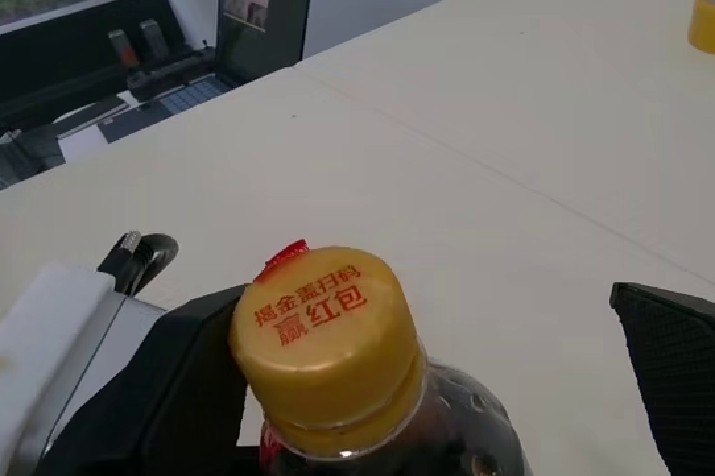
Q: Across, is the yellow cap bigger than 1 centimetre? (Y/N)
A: Y.
